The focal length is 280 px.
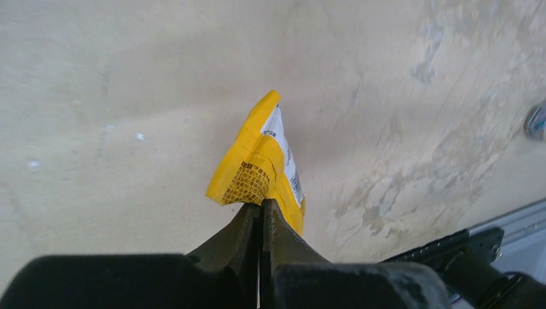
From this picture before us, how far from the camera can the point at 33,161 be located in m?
0.19

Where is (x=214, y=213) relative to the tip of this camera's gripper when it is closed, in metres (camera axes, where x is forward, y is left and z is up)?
(0.108, 0.051, -0.027)

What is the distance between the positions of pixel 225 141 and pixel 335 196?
0.14m

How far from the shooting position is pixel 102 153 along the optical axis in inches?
8.01

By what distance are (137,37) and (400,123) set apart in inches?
9.98

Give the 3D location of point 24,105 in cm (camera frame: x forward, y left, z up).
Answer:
(17.7, 16.3, 3.3)

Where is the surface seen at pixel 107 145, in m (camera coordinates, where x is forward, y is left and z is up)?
(0.203, 0.125, 0.008)

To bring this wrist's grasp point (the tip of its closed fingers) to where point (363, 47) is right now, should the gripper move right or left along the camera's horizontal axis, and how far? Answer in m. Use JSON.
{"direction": "right", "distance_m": 0.084}

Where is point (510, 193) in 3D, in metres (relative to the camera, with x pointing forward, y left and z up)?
(0.425, -0.362, -0.056)

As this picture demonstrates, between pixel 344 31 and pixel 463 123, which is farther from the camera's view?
pixel 463 123

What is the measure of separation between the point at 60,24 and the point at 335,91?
204 mm

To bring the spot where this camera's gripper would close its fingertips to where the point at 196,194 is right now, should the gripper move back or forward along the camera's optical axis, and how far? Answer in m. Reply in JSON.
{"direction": "forward", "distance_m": 0.094}

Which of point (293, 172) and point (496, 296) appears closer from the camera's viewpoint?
point (293, 172)

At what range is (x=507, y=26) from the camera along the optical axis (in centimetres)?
29.4

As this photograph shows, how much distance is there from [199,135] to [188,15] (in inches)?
3.43

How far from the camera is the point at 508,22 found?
11.51 inches

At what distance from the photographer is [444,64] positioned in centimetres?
28.3

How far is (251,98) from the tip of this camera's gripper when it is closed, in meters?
0.11

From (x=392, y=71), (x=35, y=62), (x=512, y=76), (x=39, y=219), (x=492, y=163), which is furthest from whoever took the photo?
(x=492, y=163)

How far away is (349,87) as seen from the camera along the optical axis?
0.838 feet

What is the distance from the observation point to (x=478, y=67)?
302mm

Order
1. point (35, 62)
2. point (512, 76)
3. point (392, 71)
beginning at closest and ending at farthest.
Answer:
point (35, 62), point (392, 71), point (512, 76)

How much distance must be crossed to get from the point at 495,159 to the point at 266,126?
0.39 m

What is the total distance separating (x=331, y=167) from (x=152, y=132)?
0.556 ft

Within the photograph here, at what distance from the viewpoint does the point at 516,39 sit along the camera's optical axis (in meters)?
0.31

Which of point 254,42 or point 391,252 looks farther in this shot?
point 391,252

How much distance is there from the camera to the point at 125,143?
206mm
